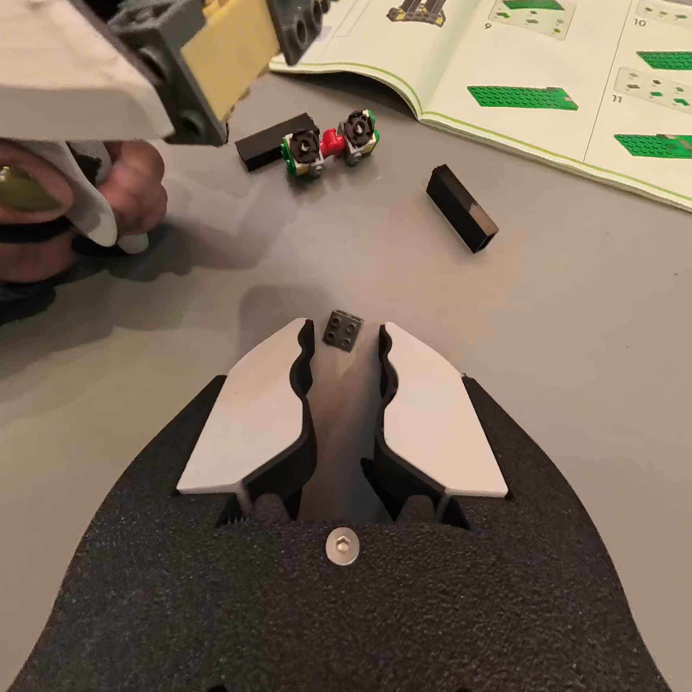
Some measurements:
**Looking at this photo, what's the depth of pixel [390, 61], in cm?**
Roughly 17.6 cm.

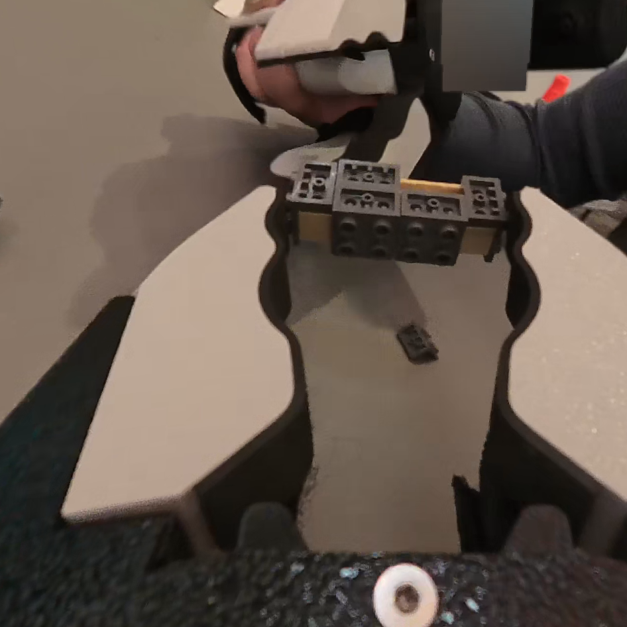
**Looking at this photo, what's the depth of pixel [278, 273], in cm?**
Roughly 10.5 cm.

